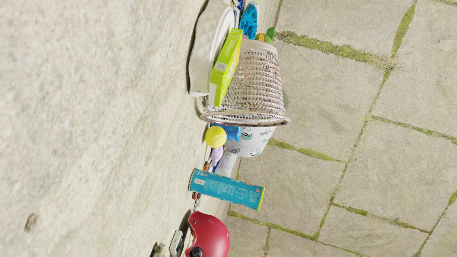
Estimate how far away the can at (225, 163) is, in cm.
127.8
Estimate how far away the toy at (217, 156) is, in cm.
120.9
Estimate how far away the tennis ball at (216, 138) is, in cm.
96.7
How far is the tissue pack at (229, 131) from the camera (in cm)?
107.8
